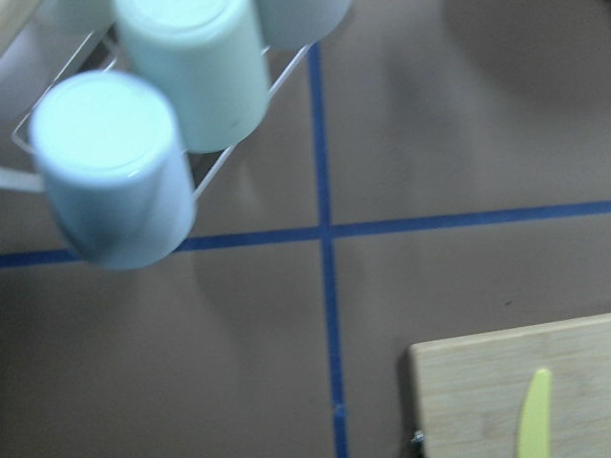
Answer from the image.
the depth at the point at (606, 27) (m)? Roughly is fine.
0.35
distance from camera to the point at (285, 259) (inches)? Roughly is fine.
14
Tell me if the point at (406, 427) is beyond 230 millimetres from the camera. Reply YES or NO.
YES
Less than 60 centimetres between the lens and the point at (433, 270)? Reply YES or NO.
YES
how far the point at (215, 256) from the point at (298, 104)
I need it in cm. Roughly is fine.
13
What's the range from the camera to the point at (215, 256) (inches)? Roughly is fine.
14
